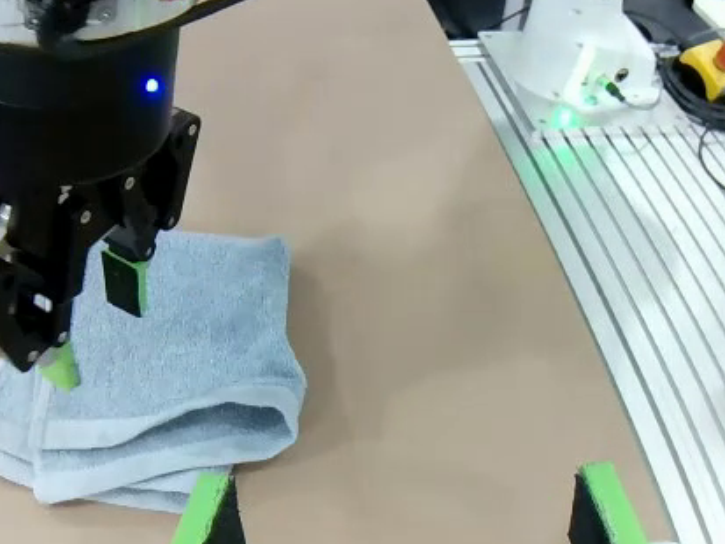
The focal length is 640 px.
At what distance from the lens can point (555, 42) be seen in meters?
0.736

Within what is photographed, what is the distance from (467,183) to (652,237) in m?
0.287

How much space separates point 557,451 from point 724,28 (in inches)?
36.03

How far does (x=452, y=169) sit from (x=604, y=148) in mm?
342

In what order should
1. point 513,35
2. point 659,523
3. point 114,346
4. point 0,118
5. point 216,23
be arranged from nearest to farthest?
point 0,118
point 659,523
point 114,346
point 216,23
point 513,35

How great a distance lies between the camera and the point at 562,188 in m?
0.697

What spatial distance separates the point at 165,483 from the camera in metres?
0.334

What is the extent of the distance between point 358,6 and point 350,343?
45.1 centimetres

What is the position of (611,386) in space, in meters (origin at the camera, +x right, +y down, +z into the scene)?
(0.157, 0.072, 0.377)

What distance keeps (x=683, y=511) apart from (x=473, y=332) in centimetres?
25.7

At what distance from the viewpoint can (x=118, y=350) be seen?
39.0 centimetres

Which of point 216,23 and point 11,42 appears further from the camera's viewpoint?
point 216,23

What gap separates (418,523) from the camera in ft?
1.059

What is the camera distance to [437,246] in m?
0.450

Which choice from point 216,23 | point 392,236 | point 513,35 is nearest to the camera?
point 392,236

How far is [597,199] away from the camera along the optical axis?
2.264 feet

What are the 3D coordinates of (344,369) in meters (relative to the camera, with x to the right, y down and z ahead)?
(-0.011, 0.059, 0.385)

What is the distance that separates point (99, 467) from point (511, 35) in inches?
30.70

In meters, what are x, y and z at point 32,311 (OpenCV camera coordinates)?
(-0.127, 0.013, 0.222)

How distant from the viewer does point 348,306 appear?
415 millimetres

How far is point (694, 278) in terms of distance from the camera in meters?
0.619

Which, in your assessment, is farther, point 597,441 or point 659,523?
point 597,441

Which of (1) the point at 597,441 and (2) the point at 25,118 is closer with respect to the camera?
(2) the point at 25,118
